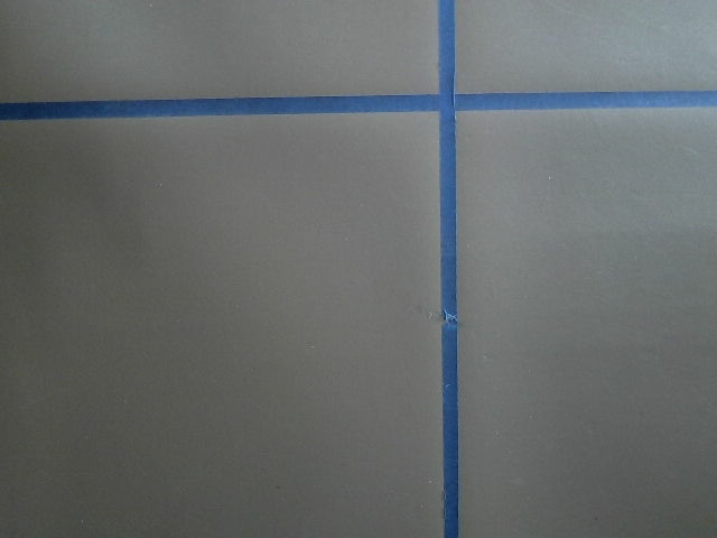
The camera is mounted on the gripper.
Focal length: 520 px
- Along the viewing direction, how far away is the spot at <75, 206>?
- Approximately 31.9 centimeters
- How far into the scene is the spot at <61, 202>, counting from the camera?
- Approximately 31.8 centimeters
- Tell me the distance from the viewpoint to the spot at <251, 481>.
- Approximately 34.1 centimeters
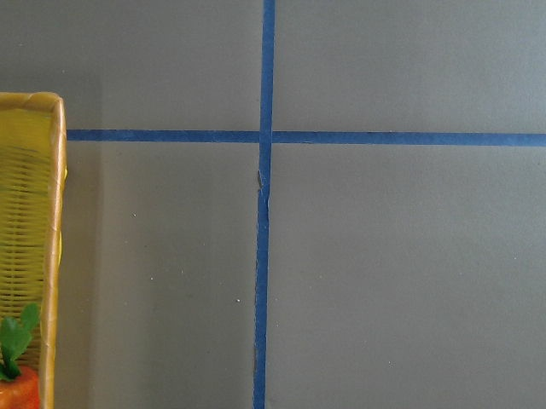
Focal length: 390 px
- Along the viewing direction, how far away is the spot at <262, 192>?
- Approximately 34.0 centimeters
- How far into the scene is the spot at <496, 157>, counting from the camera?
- Approximately 32.8 centimeters
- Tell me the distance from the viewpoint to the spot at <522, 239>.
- Approximately 32.7 centimeters
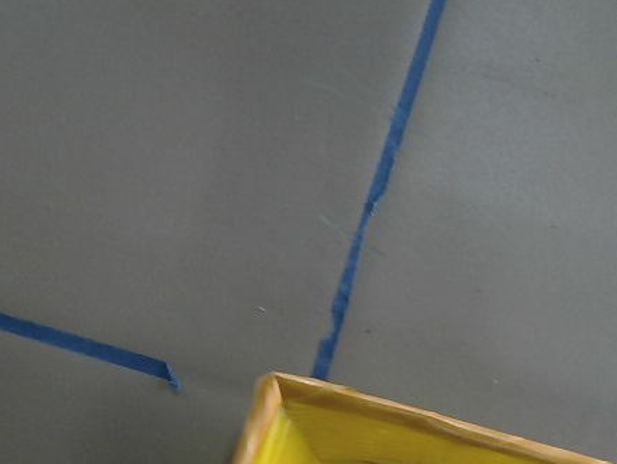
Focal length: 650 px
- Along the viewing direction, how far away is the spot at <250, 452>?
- Approximately 31.7 centimeters
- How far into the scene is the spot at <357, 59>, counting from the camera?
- Approximately 44.7 centimeters
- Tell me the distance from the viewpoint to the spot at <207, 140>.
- Approximately 43.6 centimeters
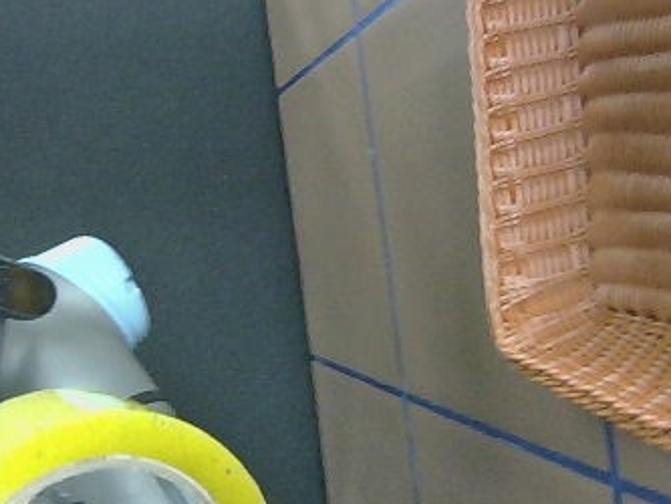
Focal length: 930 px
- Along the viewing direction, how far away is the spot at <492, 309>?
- Approximately 63.2 centimeters
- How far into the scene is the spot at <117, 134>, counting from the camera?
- Approximately 137.4 centimeters
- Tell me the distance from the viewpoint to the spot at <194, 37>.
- Approximately 139.8 centimeters
